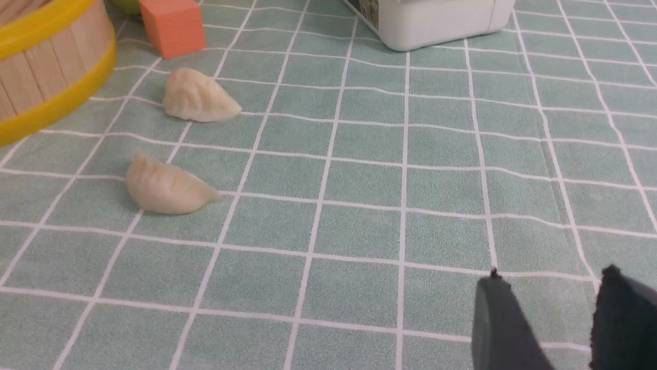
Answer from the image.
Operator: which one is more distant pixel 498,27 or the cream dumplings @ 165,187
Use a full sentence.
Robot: Measured from the camera, the farther of pixel 498,27 and the cream dumplings @ 165,187 is pixel 498,27.
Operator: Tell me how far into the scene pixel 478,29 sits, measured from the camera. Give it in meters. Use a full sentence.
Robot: Relative to the camera, pixel 478,29 sits at a depth of 0.426 m.
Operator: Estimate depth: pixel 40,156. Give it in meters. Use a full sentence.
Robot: The range from the camera to pixel 40,156 is 0.322 m.
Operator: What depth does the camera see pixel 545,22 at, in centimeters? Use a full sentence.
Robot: Seen from the camera, pixel 545,22 lies at a depth of 45.5 cm.
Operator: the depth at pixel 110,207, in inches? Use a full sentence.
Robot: From where the picture was taken, pixel 110,207 is about 11.5 in away.
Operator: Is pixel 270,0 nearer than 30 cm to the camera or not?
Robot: nope
